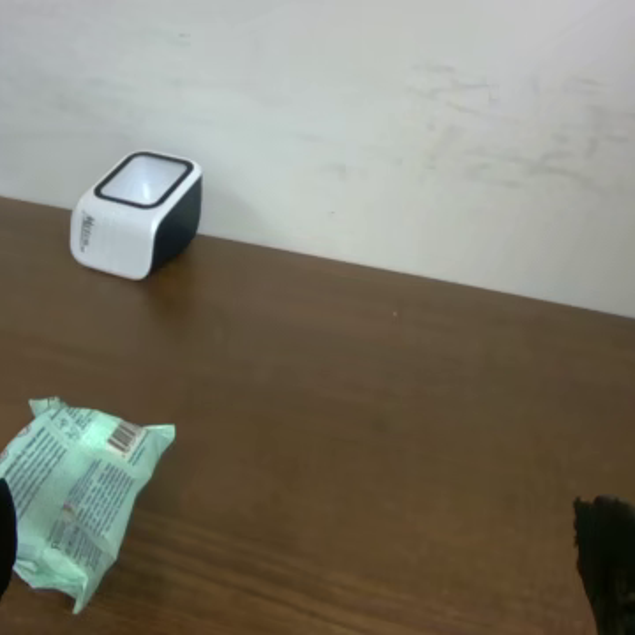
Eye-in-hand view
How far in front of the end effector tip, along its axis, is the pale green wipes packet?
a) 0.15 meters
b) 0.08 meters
a) 0.15 meters

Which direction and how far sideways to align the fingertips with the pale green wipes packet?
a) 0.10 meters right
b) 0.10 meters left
b) 0.10 meters left

